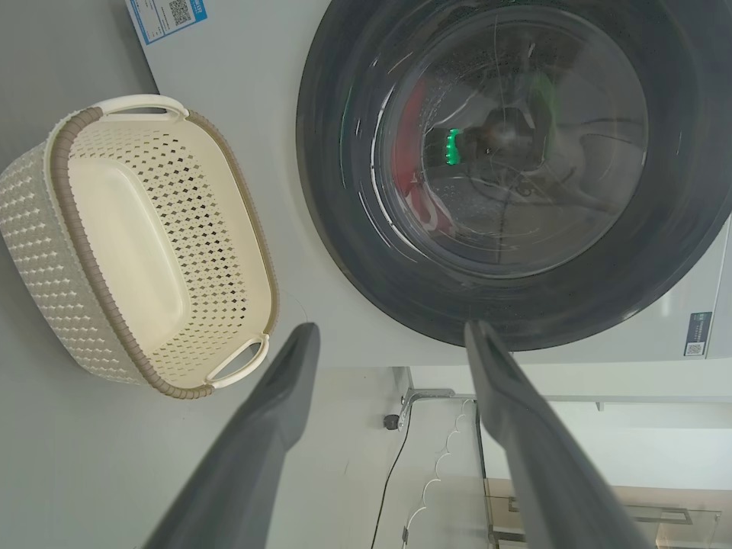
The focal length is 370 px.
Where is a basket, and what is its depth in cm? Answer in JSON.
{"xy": [123, 208], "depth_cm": 42.5}
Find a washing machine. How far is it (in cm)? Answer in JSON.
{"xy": [553, 168], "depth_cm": 41.6}
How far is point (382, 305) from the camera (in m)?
0.482
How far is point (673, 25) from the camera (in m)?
0.303
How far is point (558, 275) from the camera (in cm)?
42.5
